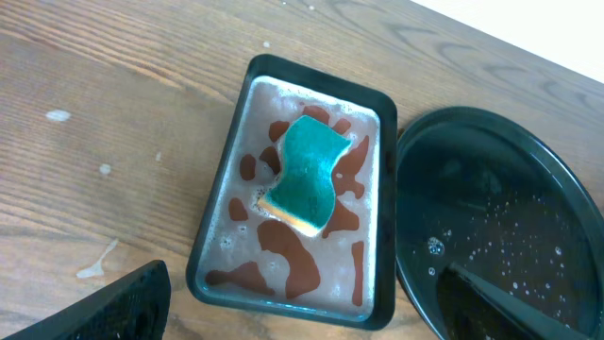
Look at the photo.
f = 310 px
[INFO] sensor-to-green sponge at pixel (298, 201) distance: 11.7 in
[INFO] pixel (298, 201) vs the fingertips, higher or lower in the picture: higher
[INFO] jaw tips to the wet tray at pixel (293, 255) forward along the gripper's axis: 6.3 in
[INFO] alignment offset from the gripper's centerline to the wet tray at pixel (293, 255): 0.4 in left and 5.2 in down
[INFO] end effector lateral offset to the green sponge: 0.2 in left
